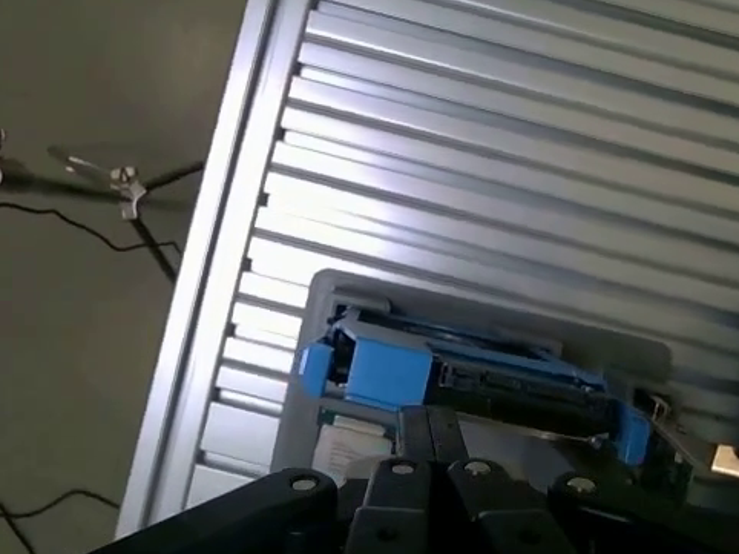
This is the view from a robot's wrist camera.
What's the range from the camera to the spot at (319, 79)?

35.9 cm

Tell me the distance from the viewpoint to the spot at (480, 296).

35.9 cm

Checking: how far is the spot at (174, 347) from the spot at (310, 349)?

19.1 cm

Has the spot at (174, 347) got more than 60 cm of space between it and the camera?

nope

